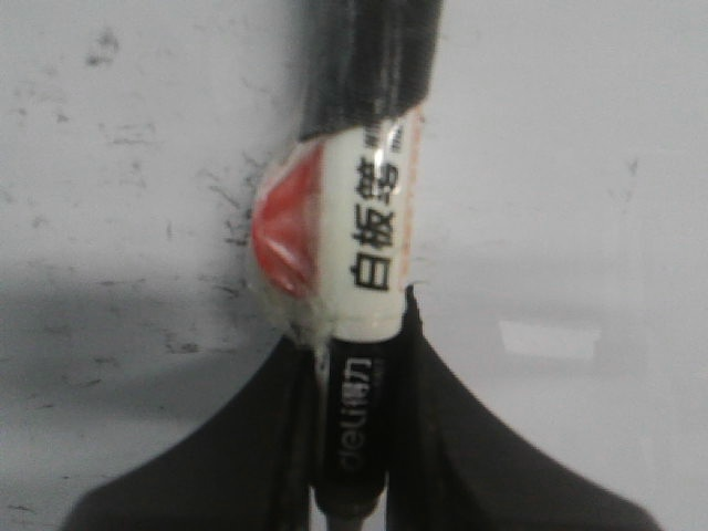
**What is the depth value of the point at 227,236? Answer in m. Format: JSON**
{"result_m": 0.113}

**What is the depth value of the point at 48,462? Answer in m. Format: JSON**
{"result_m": 0.147}

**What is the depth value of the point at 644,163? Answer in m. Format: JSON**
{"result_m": 0.105}

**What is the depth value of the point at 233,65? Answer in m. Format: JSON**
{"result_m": 0.096}

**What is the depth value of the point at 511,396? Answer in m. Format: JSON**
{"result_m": 0.136}

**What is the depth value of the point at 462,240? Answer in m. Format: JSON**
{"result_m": 0.114}

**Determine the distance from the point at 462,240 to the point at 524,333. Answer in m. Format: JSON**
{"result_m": 0.030}

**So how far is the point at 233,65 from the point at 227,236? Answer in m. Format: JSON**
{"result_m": 0.035}

